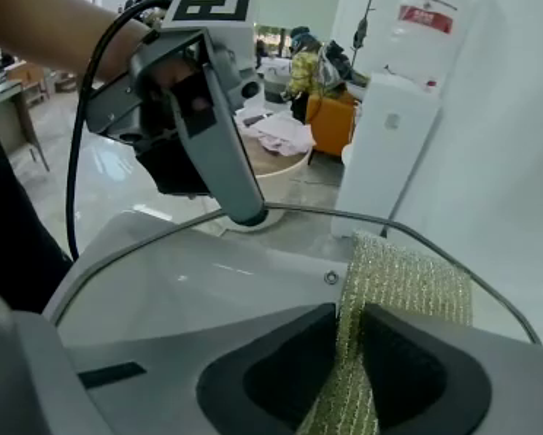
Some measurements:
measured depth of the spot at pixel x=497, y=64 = 28.6 centimetres
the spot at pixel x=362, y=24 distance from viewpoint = 221.4 centimetres
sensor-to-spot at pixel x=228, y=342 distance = 7.9 centimetres
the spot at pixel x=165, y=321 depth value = 16.1 centimetres
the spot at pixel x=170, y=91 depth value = 14.6 centimetres
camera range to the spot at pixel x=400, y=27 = 53.6 centimetres
